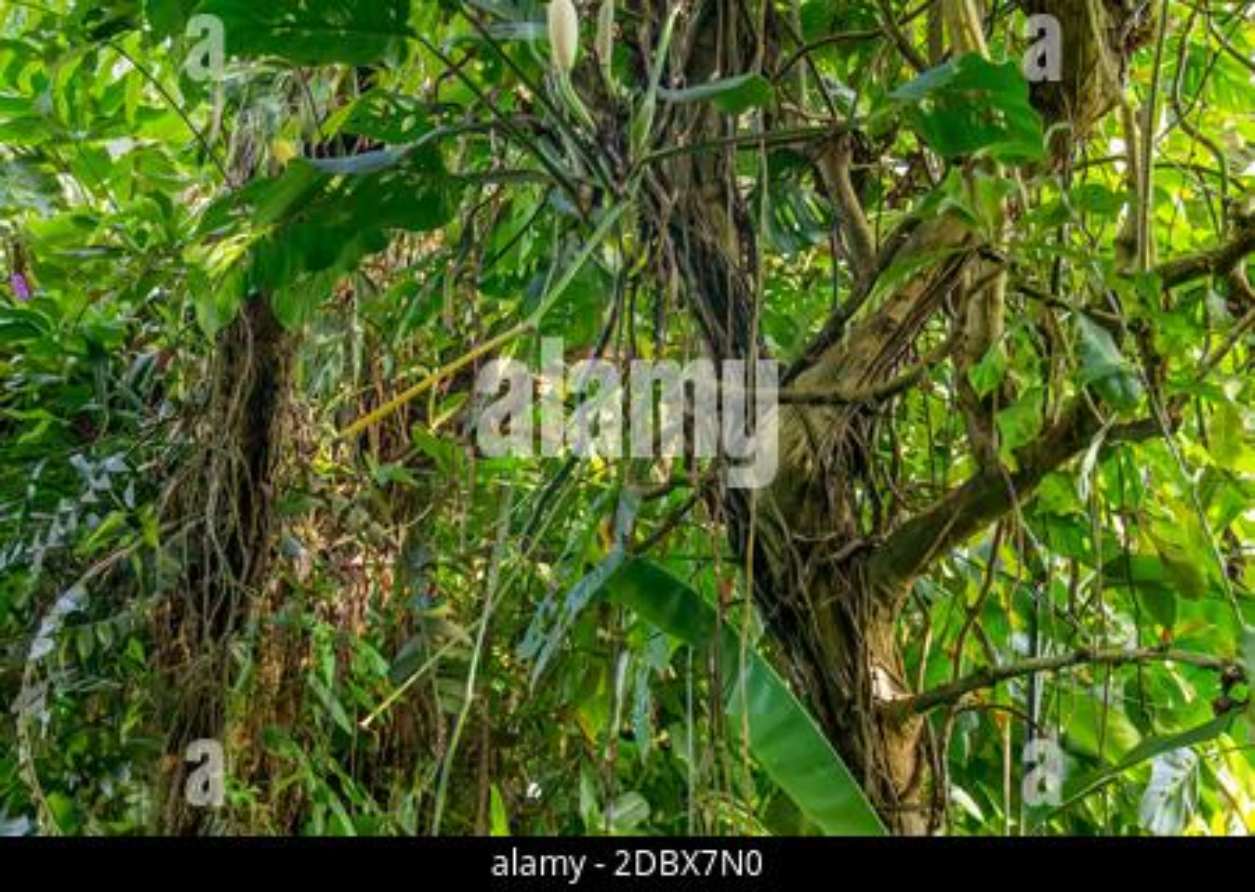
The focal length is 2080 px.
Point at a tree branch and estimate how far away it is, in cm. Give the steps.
Position in the image: (1055, 667)
Edges: (888, 703), (1236, 662)
Apparent size = √((1236 - 888)² + (703 - 662)²) = 350 px
Real size ≈ 78.0 cm
Distance = focal length · real size / apparent size = 2080 · 78.0 / 350 = 463.5 cm
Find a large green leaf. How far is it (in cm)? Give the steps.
Position in the image: (754, 703)
Edges: (631, 561), (871, 834)
Apparent size = √((871 - 631)² + (834 - 561)²) = 363 px
Real size ≈ 76.9 cm
Distance = focal length · real size / apparent size = 2080 · 76.9 / 363 = 440.6 cm
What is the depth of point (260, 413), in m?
6.378
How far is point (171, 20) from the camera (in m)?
5.243
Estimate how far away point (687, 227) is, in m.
4.809
